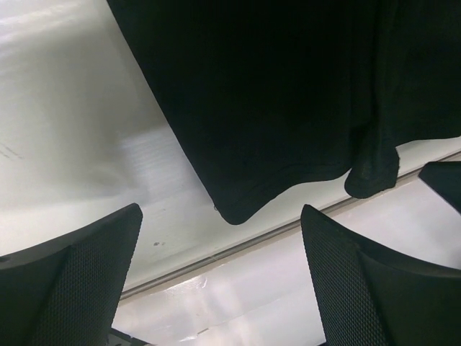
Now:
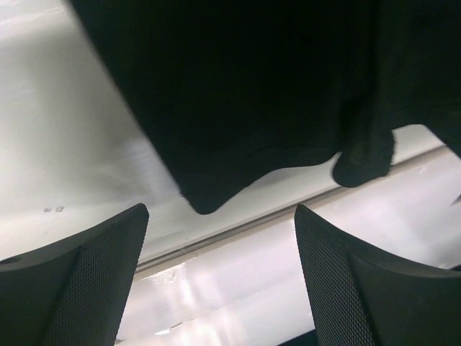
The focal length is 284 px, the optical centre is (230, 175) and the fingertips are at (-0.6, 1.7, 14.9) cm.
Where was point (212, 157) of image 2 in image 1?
[243, 175]
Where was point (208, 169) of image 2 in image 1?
[239, 185]
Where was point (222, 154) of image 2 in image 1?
[251, 172]
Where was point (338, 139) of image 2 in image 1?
[349, 157]
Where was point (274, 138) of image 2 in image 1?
[296, 158]
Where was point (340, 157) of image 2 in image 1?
[350, 172]
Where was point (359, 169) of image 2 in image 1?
[368, 183]
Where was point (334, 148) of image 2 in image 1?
[346, 165]
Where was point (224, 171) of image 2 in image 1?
[252, 186]
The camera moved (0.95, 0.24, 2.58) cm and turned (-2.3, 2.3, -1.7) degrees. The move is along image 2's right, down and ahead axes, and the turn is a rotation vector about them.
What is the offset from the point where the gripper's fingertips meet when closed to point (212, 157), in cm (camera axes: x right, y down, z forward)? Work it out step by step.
In image 1: (243, 175)
Lens distortion: small
With the camera's turn undone = (243, 175) rotated by (2.3, -2.3, 1.7) degrees = (232, 164)
Parallax in x = 232 − 212 = 20 px
Pixels from centre = 232 − 230 = 2 px
Depth = (focal length × move right − pixels from centre × move ahead) / parallax = (284 × 0.95 − 2 × 2.58) / 20 = (269.8 − 5.16) / 20 = 264.64 / 20 = 13.2 cm
Right of the camera = (x − centre x) × depth / focal length = (212 − 230) × 13.2 / 284 = -0.8 cm
Down from the camera = (y − centre y) × depth / focal length = (157 − 175) × 13.2 / 284 = -0.8 cm
From the fingertips = (right, down, depth) − fingertips = (-0.8, -0.8, 13.2) − (-0.6, 1.7, 14.9) = (-0.2, -2.5, -1.7) cm
Between the fingers? no
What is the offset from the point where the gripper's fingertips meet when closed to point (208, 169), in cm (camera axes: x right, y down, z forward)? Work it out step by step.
In image 1: (239, 185)
Lens distortion: small
With the camera's turn undone = (239, 185) rotated by (2.3, -2.3, 1.7) degrees = (227, 174)
Parallax in x = 227 − 208 = 19 px
Pixels from centre = 227 − 230 = -3 px
Depth = (focal length × move right − pixels from centre × move ahead) / parallax = (284 × 0.95 − (-3) × 2.58) / 19 = (269.8 − (-7.74)) / 19 = 277.54 / 19 = 14.6 cm
Right of the camera = (x − centre x) × depth / focal length = (208 − 230) × 14.6 / 284 = -1.1 cm
Down from the camera = (y − centre y) × depth / focal length = (169 − 175) × 14.6 / 284 = -0.3 cm
From the fingertips = (right, down, depth) − fingertips = (-1.1, -0.3, 14.6) − (-0.6, 1.7, 14.9) = (-0.5, -2.0, -0.3) cm
Between the fingers? maybe
